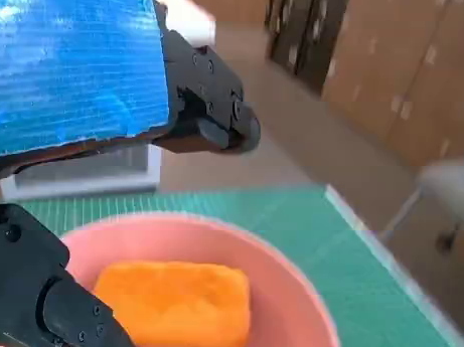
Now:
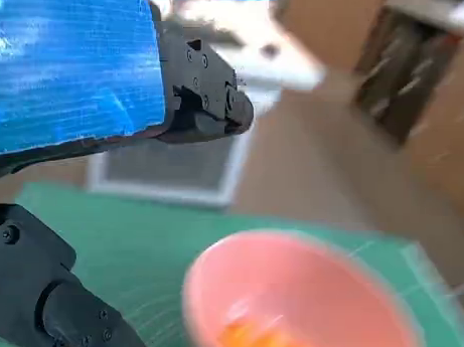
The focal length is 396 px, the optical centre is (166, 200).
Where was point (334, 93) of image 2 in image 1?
[248, 49]
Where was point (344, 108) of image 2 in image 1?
[260, 62]
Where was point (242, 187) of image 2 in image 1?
[171, 162]
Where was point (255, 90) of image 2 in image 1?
hidden
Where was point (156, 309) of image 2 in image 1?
out of view
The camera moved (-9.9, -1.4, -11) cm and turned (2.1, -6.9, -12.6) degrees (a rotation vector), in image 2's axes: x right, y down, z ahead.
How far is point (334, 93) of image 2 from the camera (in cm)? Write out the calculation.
In image 1: (248, 49)
Lens distortion: small
With the camera's turn undone = (248, 49) rotated by (-2.1, 6.9, 12.6) degrees = (328, 87)
Disparity in x = 328 − 334 = -6 px, too small to triangulate
Estimated depth ≈ 341.7 cm
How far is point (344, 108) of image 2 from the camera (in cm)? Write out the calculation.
In image 1: (260, 62)
Lens distortion: small
With the camera's turn undone = (260, 62) rotated by (-2.1, 6.9, 12.6) degrees = (338, 102)
Disparity in x = 338 − 344 = -6 px, too small to triangulate
Estimated depth ≈ 316.4 cm
